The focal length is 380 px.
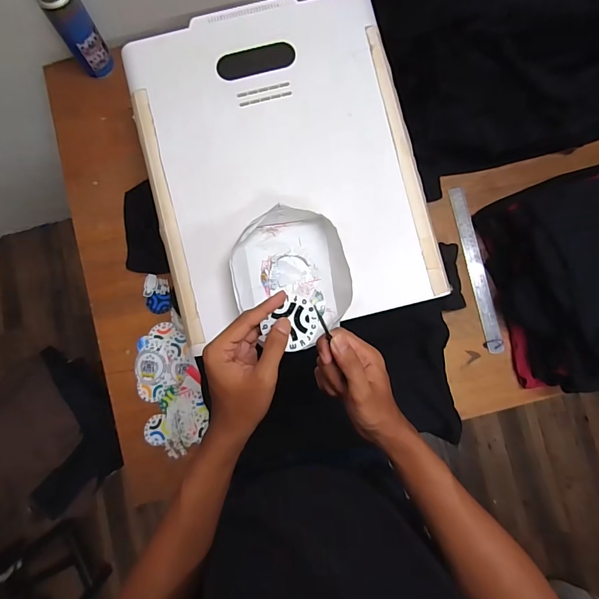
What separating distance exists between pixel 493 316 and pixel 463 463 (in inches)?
40.52

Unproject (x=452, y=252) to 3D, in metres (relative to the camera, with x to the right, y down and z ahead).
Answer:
(0.284, -0.088, 0.731)

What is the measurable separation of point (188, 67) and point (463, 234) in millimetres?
572

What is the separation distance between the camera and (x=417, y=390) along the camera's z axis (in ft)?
2.31

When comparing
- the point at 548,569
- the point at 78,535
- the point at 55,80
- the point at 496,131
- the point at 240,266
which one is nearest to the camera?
the point at 240,266

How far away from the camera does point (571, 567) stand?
147.1 centimetres

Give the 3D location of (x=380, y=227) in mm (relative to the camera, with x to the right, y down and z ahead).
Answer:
(118, -107, 577)

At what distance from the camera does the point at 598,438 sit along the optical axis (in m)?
1.53

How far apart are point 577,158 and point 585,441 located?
4.083 feet

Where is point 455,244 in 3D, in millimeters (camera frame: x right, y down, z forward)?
(288, -102, 733)

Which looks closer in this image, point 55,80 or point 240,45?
point 240,45

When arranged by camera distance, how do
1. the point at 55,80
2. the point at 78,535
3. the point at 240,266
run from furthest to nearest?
1. the point at 78,535
2. the point at 55,80
3. the point at 240,266

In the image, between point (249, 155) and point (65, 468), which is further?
point (65, 468)

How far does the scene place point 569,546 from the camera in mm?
1487

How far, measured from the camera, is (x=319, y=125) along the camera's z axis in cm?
58.8

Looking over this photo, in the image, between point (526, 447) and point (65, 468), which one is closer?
point (65, 468)

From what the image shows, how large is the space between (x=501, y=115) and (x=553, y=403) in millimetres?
1290

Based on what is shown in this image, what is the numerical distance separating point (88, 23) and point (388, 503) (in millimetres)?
918

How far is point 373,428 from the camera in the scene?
391mm

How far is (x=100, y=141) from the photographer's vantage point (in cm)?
76.4

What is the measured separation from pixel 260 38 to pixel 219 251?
345 mm

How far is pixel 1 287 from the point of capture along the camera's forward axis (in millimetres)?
1481

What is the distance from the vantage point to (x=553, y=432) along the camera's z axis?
151.1 cm
